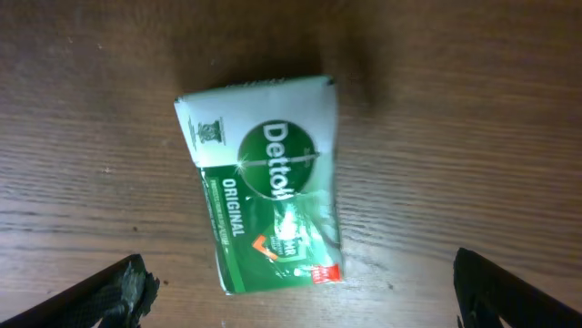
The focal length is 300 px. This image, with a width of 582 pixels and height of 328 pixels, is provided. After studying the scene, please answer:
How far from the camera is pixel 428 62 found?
0.410 ft

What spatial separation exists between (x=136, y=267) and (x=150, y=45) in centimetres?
8.4

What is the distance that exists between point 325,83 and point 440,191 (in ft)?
0.295

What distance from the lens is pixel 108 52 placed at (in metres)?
0.117

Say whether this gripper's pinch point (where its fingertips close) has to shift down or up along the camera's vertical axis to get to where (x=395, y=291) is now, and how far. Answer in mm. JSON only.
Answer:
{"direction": "down", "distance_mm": 38}

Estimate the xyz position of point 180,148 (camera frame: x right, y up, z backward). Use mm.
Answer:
(-48, 6, -132)

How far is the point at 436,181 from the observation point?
0.474 feet

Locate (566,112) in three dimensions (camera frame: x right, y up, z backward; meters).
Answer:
(0.129, 0.023, -0.136)

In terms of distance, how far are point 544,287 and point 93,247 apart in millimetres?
252

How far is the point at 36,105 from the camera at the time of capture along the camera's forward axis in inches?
4.83

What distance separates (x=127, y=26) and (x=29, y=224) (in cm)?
10.7

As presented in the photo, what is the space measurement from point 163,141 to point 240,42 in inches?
2.15

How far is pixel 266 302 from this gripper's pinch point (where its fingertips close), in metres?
0.083

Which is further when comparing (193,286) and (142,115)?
(193,286)

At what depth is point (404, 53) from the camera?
12.3 centimetres

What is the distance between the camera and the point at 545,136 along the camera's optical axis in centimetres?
13.9

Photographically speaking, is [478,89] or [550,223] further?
[550,223]

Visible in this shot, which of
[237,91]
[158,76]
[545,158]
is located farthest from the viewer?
[545,158]

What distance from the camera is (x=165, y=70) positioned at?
0.121m

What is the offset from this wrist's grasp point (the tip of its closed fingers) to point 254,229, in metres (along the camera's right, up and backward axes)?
(-0.013, 0.010, -0.017)

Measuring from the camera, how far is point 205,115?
0.327 ft

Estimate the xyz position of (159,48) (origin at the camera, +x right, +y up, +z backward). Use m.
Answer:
(-0.052, 0.046, -0.118)

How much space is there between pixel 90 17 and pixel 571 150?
0.730ft

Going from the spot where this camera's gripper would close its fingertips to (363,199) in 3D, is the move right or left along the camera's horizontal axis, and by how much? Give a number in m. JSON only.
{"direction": "right", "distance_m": 0.037}

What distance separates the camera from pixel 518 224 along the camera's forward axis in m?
0.156

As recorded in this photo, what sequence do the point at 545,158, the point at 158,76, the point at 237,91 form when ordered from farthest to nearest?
the point at 545,158 → the point at 158,76 → the point at 237,91
